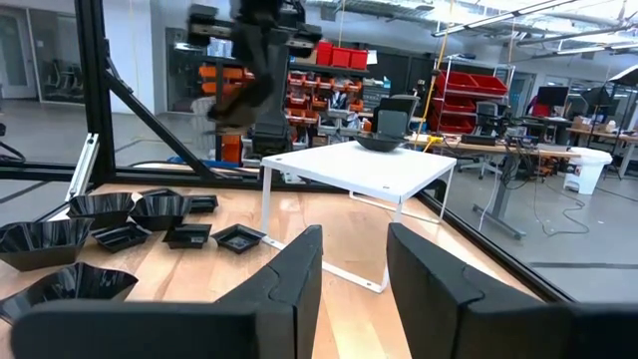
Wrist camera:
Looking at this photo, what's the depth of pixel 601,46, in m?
4.54 m.
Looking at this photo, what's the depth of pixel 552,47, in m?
4.64 m.
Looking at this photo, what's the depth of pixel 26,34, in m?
4.10 m.
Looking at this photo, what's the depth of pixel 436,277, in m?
0.07 m.
